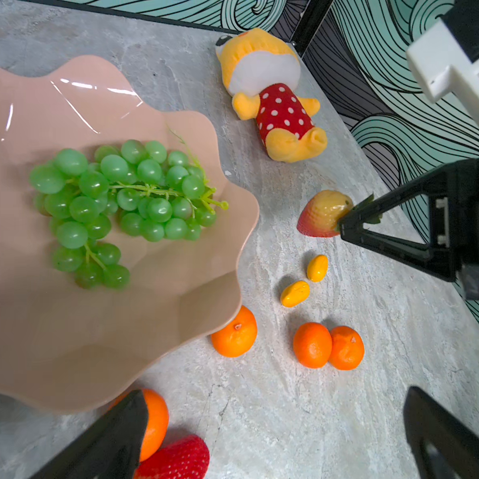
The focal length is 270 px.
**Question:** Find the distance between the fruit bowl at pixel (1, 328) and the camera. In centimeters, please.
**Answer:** ~16 cm.

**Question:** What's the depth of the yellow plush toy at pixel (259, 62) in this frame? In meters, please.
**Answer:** ~0.35 m.

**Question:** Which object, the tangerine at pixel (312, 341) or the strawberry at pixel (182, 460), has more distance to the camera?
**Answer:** The tangerine.

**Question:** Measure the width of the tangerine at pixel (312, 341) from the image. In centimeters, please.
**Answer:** ~4 cm.

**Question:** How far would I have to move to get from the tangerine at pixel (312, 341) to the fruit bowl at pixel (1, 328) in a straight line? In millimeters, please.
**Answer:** ~230 mm.

